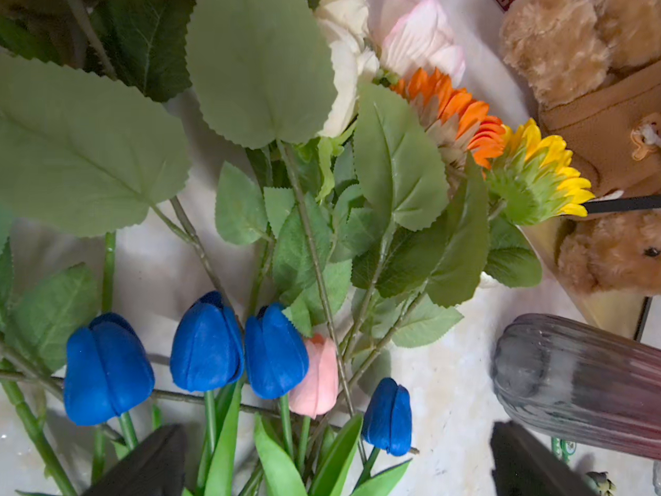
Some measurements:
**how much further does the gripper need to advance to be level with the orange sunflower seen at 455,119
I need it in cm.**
17.6

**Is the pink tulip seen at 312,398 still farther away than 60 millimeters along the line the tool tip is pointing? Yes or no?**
Yes.

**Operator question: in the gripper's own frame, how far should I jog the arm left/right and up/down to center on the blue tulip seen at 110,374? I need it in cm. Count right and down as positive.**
-9.8, 2.8

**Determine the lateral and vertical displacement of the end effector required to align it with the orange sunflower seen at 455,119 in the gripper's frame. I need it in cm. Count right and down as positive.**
7.7, -5.1

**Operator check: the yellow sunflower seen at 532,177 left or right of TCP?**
right

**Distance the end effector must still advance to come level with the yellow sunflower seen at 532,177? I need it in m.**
0.182

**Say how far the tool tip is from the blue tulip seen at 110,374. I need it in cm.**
11.3

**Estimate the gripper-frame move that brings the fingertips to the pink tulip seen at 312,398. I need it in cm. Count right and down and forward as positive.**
-1.4, 8.0, 8.3

